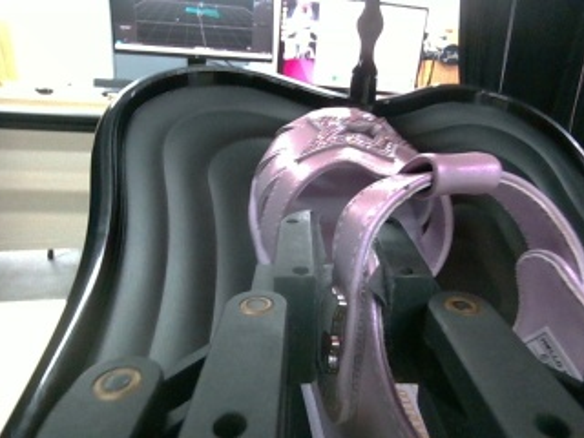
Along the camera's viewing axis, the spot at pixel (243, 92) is 23.1 cm out.
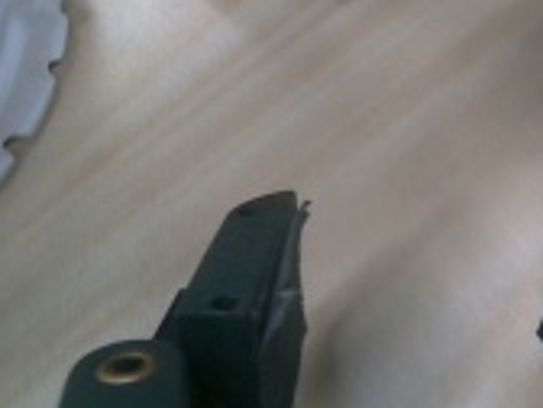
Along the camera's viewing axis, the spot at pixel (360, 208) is 13.6 cm out.
